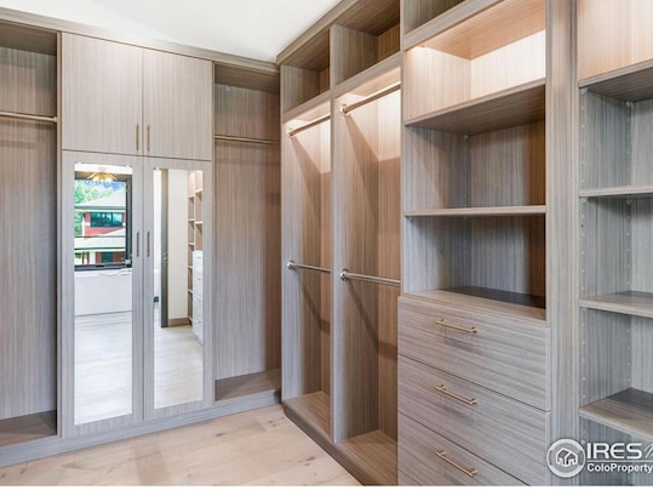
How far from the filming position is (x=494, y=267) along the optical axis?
1.86 metres

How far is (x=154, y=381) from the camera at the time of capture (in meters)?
2.56

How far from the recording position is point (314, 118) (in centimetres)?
274

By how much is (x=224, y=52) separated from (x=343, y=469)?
2.71m

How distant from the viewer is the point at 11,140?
2.44 meters

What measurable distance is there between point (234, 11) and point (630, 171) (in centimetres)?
222

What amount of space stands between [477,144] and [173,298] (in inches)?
80.9

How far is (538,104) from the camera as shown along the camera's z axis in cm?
149

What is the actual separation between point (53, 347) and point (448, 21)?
2919mm

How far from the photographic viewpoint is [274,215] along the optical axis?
11.0 ft

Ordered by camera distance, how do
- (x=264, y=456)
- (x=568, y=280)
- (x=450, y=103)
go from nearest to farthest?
1. (x=568, y=280)
2. (x=450, y=103)
3. (x=264, y=456)

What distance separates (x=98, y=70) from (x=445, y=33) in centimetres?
197

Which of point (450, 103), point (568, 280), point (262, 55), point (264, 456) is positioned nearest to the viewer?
point (568, 280)

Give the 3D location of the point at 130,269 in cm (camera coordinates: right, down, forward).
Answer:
(-123, 16, 247)

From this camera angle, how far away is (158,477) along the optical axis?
2100 mm

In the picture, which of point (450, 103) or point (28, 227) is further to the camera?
point (28, 227)

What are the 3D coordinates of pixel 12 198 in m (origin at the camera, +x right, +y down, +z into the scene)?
(-1.98, -0.29, 2.45)

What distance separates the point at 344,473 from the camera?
2188mm

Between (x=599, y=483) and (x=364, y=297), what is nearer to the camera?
(x=599, y=483)

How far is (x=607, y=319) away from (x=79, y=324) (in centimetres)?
257

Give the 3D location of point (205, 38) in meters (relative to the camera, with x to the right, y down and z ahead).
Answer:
(-0.82, -1.40, 2.69)

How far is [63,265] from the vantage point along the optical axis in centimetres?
226

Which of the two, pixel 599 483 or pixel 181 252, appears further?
pixel 181 252
